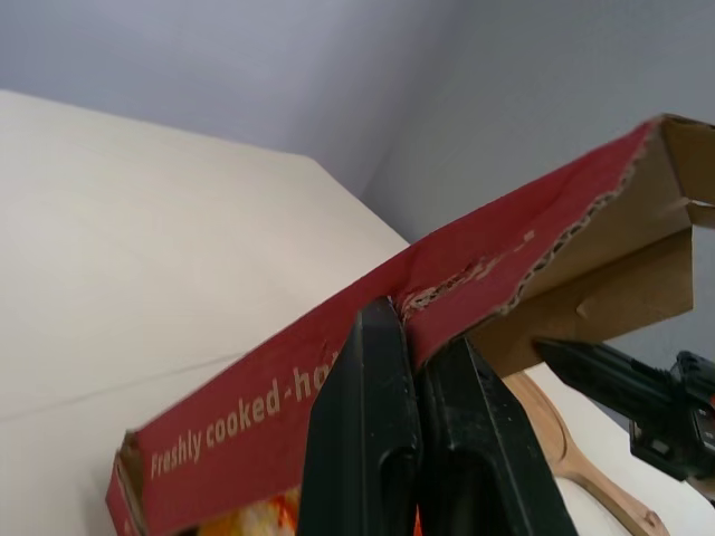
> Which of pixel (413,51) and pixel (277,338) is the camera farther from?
pixel (413,51)
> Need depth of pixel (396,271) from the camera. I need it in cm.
about 10.4 centimeters
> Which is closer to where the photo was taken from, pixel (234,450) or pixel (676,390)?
pixel (234,450)
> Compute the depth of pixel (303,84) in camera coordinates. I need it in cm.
about 77.1 centimeters
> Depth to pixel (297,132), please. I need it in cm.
about 80.2 centimeters
